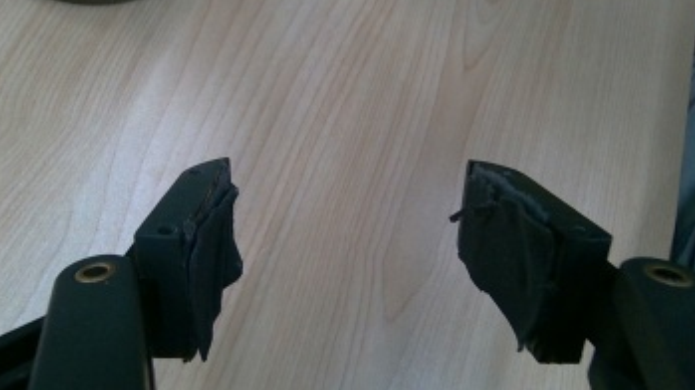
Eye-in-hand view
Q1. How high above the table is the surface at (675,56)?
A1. 0.000 m

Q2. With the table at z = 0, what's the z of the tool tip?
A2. 0.064 m

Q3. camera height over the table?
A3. 0.171 m

